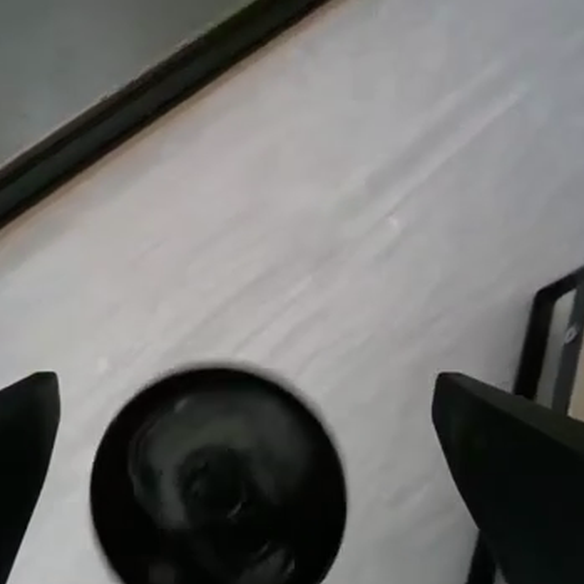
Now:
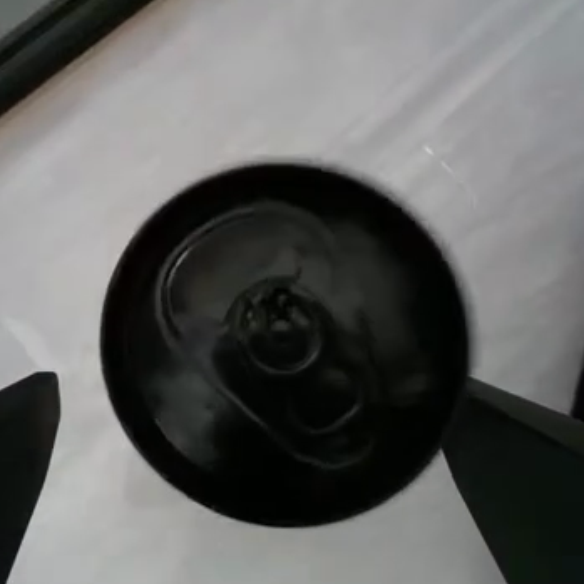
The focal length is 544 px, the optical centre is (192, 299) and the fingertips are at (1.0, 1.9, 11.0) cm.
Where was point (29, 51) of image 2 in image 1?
[33, 173]
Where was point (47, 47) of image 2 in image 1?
[50, 170]
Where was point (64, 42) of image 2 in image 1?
[67, 163]
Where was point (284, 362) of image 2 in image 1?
[217, 510]
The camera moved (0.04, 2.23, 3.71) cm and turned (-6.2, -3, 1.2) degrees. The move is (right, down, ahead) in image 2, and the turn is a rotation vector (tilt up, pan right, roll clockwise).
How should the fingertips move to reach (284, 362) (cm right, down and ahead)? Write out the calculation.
In image 1: (217, 510)
Lens distortion: small
Corrected for the turn = (217, 510) rotated by (6.2, 3, -1.2) degrees = (248, 445)
Disparity in y = 445 - 362 = 83 px
Pixels from centre = 445 - 299 = 146 px
Depth = (focal length * move down - pixels from centre * move ahead) / disparity = (544 * 2.23 - 146 * 3.71) / 83 = (1213.12 - 541.66) / 83 = 671.46 / 83 = 8.1 cm
Right of the camera = (x - centre x) * depth / focal length = (284 - 192) * 8.1 / 544 = 1.4 cm
Down from the camera = (y - centre y) * depth / focal length = (362 - 299) * 8.1 / 544 = 0.9 cm
From the fingertips = (right, down, depth) - fingertips = (1.4, 0.9, 8.1) - (1.0, 1.9, 11.0) = (0.4, -1.0, -2.9) cm
Is that point where the fingertips would close? no
